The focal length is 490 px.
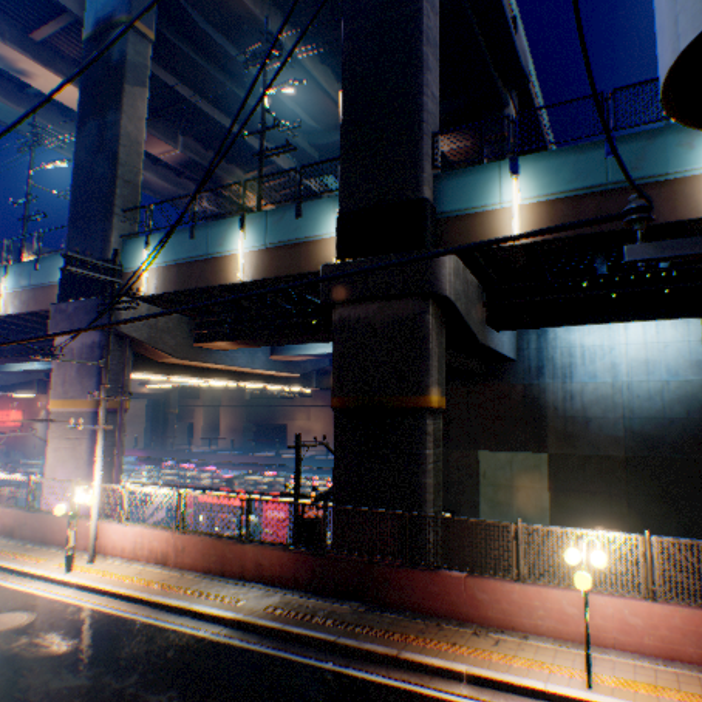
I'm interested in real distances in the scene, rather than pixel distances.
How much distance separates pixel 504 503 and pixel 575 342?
7.66 meters

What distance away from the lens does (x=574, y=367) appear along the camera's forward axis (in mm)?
20377

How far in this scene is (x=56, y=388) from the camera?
2185 cm

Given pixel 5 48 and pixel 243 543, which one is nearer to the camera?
pixel 243 543

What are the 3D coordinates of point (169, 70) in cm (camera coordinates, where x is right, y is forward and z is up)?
(-1011, 2903, 1587)

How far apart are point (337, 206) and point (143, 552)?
12592 mm

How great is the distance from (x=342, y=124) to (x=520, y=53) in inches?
665

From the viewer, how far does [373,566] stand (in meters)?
12.0

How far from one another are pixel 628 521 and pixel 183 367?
21.1 metres

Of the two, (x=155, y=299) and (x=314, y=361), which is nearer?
(x=155, y=299)

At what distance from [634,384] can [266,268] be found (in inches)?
596

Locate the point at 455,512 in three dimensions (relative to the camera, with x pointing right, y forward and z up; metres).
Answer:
(4.85, 22.24, -7.38)

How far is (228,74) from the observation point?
29082mm

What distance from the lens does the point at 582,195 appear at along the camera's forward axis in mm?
12726

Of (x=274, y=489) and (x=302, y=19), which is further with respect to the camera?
(x=274, y=489)

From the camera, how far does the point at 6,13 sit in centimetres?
2682

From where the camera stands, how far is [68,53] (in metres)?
29.3

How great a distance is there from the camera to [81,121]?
23.5m

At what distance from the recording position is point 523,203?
44.3 feet

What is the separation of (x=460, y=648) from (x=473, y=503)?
1283 cm

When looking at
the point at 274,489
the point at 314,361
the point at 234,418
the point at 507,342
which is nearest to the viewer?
the point at 507,342

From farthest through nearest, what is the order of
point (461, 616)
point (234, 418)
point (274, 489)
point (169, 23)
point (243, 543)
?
1. point (234, 418)
2. point (274, 489)
3. point (169, 23)
4. point (243, 543)
5. point (461, 616)

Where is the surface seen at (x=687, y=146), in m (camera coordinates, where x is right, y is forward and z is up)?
(8.36, 11.56, 5.08)
